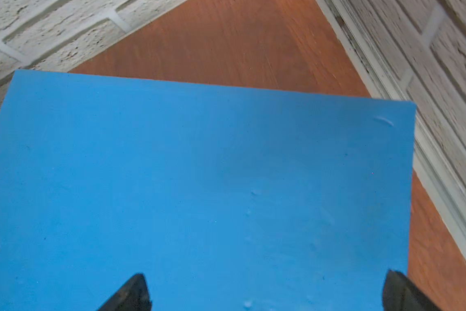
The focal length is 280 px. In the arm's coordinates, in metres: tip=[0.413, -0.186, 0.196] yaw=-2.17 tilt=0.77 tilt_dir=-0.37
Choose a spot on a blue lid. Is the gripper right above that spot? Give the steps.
Blue lid: pixel (187, 189)
Spot straight below the gripper: (296, 261)
Error right in the image ≈ -0.070 m
Error up in the image ≈ 0.039 m
Image right, in the arm's axes = (cos(yaw), sin(yaw)) = (cos(-2.17), sin(-2.17)) = (-0.564, -0.826)
Image up, in the arm's axes = (-sin(yaw), cos(yaw)) = (0.826, -0.564)
Move = error right · image right + error up · image up = -0.070 · (-0.564, -0.826) + 0.039 · (0.826, -0.564) = (0.072, 0.036) m
Target = tip + move = (0.413, -0.186) + (0.072, 0.036) = (0.485, -0.150) m
Length of the move = √(0.072² + 0.036²) = 0.080 m
Lined up (within 0.02 m)? 0.080 ≥ 0.02, so no
